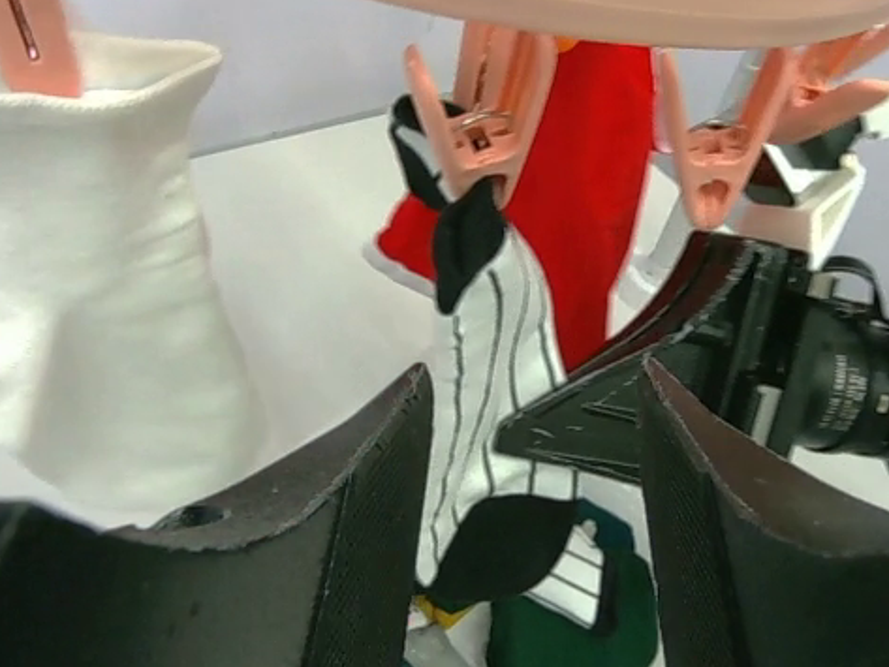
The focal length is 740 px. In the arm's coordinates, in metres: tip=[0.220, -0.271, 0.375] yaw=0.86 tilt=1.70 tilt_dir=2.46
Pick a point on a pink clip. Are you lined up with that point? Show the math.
Pink clip: at (493, 139)
Spot straight below the gripper: below the picture
Error right in the picture ≈ -0.013 m
Error up in the picture ≈ 0.065 m
Picture right, in the arm's axes = (cos(yaw), sin(yaw)) = (cos(0.86), sin(0.86)) = (0.652, 0.758)
Picture up, in the arm's axes = (-sin(yaw), cos(yaw)) = (-0.758, 0.652)
Move = error right × picture right + error up × picture up = -0.013 × (0.652, 0.758) + 0.065 × (-0.758, 0.652) = (-0.058, 0.033) m
Target = tip + move = (0.220, -0.271) + (-0.058, 0.033) = (0.162, -0.238) m
Length of the move = √((-0.058)² + 0.033²) = 0.067 m
Lined up (within 0.02 m)? 0.067 ≥ 0.02, so no
